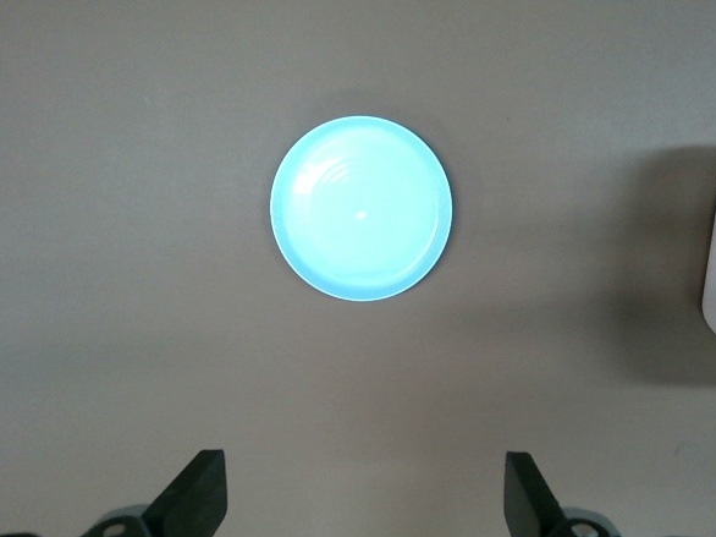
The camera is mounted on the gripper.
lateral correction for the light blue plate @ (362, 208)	Left
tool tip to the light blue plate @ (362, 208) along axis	0.34 metres
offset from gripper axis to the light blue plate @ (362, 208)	0.02 metres to the left, 0.13 metres up
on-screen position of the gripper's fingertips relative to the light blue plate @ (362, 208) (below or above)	Below
